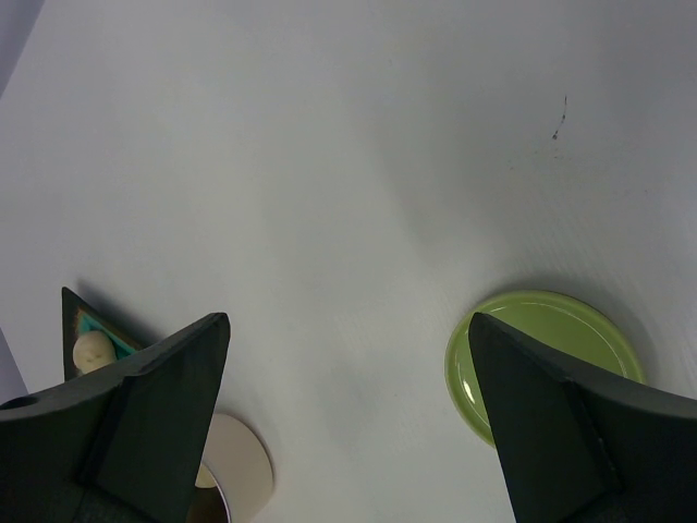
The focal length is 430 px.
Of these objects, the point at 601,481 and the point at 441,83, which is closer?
the point at 601,481

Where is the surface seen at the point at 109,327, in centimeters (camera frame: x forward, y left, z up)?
(51.8, 29.8, -7.5)

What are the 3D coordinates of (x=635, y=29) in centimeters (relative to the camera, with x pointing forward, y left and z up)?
(21.0, -14.1, 11.8)

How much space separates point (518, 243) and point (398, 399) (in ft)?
0.505

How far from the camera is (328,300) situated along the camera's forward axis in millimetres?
350

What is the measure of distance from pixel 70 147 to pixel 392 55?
0.434 metres

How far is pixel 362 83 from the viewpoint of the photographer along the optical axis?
0.293 metres

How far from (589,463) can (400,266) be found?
0.236m

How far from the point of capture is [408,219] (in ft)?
0.974

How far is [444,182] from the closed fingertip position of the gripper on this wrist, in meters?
0.160

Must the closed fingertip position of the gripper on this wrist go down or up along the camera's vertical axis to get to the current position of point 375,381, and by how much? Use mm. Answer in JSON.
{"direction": "down", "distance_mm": 73}

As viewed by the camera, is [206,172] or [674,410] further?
[206,172]

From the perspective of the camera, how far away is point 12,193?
0.619m

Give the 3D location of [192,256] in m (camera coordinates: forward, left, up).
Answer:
(0.430, 0.162, 0.010)

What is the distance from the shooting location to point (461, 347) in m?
0.286

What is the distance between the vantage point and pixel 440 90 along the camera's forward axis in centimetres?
26.6

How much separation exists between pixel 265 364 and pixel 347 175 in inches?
7.93

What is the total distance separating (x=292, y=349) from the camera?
384 mm

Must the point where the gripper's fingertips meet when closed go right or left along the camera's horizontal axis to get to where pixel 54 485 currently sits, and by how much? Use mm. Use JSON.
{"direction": "left", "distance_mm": 43}

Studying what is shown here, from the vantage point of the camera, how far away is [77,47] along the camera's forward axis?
0.459m

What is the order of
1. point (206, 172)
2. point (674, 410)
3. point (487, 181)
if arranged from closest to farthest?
point (674, 410) < point (487, 181) < point (206, 172)

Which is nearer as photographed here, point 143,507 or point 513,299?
point 143,507

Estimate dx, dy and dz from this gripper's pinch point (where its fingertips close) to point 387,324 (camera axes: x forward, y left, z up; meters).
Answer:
(0.175, -0.028, -0.025)

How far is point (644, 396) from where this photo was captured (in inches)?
2.93

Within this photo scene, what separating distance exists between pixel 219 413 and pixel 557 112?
0.422m

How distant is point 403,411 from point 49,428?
300mm

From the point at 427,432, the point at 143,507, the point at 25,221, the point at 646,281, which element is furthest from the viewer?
the point at 25,221
